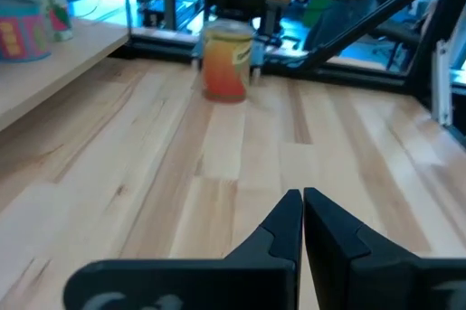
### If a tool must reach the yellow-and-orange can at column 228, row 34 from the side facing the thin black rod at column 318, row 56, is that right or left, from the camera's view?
Right

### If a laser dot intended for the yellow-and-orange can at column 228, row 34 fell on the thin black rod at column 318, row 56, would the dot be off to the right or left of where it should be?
Right

